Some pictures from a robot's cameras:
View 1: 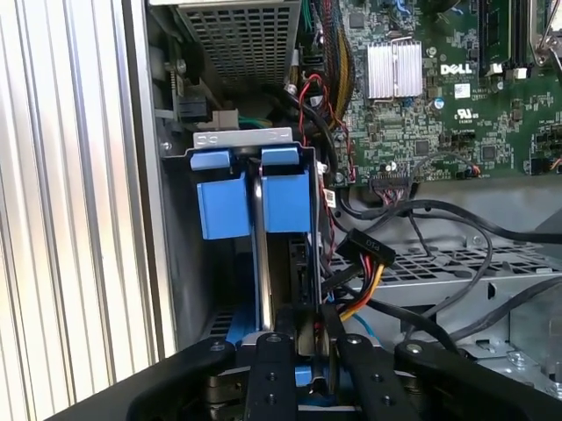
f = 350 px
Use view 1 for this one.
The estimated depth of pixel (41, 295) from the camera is 32 cm.
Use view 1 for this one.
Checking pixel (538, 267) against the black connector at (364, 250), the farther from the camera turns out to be pixel (538, 267).
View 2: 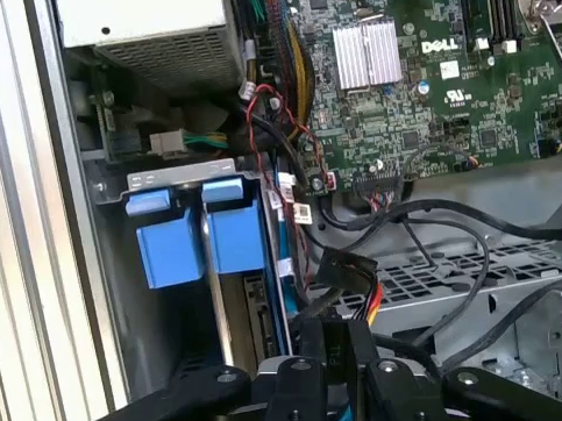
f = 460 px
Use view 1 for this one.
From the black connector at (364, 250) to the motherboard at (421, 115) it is 18 cm.
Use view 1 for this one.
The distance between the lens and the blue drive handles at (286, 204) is 16 cm.
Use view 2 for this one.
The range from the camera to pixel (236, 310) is 20 cm.
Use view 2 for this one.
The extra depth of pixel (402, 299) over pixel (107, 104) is 6 cm.
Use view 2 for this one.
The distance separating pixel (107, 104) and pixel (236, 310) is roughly 11 cm.
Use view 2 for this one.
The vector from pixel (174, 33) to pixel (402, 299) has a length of 19 cm.
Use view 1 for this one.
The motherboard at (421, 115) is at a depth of 29 cm.
